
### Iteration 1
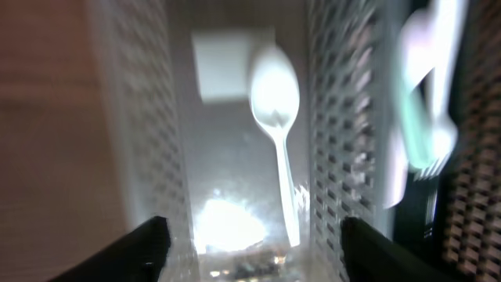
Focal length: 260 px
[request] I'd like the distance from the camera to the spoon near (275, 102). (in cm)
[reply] 20.3
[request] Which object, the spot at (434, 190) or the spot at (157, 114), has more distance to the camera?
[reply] spot at (434, 190)

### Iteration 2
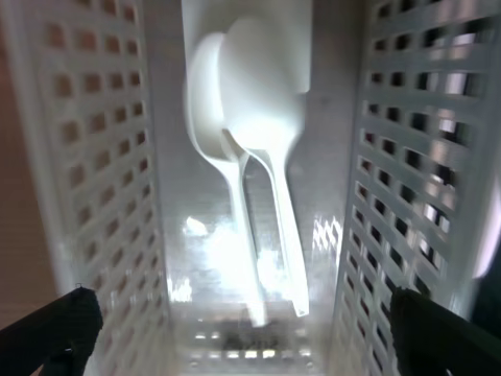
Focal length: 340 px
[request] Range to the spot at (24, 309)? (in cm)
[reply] 21.3
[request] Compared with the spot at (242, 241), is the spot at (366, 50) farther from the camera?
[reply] No
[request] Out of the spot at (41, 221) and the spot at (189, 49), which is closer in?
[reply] spot at (189, 49)
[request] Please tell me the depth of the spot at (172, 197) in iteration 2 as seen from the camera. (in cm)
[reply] 18.6
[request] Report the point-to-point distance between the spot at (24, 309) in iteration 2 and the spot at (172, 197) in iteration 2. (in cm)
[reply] 13.0
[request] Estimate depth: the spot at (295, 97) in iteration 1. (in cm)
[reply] 20.4
